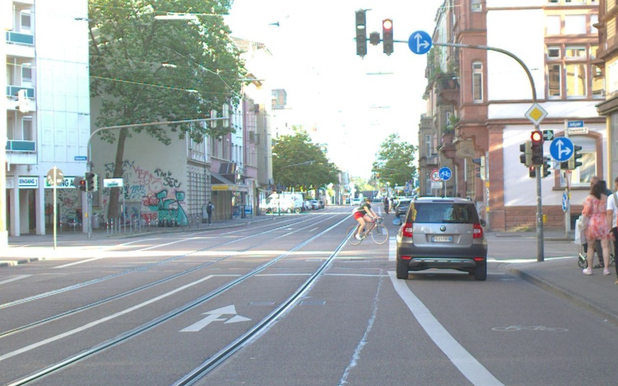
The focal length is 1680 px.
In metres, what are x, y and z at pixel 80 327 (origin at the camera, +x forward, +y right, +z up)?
(21.48, -2.92, -1.70)

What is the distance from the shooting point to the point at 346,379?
15029 mm

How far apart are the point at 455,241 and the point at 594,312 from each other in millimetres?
10437

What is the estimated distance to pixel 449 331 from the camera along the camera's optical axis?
63.8 feet

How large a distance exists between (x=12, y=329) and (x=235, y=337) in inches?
152

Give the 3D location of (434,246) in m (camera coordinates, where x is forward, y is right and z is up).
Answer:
(32.53, 2.43, -1.04)

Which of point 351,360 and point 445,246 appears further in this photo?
point 445,246

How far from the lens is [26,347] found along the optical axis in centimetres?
1904

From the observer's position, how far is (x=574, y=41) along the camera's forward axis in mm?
72979

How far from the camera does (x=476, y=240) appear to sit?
32.5m

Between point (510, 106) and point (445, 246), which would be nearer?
point (445, 246)

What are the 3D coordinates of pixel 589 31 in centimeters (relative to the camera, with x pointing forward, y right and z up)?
(7285, 1220, 700)

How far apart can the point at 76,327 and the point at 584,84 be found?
53853mm

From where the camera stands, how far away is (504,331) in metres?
19.4

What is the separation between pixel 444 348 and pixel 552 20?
186 ft

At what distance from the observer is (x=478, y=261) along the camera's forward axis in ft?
108

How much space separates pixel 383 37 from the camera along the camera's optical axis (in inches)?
1586

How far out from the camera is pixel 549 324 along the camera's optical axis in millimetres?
20184

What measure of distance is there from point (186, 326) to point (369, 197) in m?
36.0

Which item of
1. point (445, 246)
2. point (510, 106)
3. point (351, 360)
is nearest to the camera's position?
point (351, 360)

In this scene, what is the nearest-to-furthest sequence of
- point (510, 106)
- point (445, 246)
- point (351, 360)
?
point (351, 360) → point (445, 246) → point (510, 106)

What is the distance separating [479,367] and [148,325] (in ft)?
22.0
